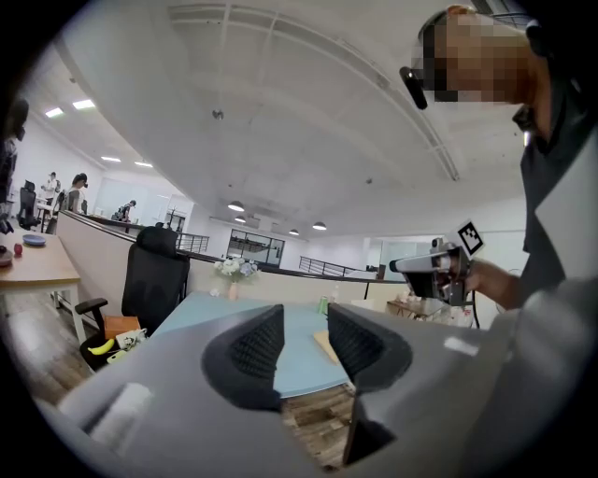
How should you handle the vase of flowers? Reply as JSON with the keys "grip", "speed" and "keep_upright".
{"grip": "gentle, around the vase rather than the blooms", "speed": "slow", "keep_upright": true}

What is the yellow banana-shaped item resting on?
It is on the seat of the black office chair.

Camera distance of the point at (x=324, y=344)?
~0.57 metres

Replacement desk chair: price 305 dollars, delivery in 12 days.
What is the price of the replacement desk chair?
305 dollars

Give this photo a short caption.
Gripper facing a table in an office

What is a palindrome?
A palindrome is a word or phrase that reads the same forwards and backwards, such as "level".

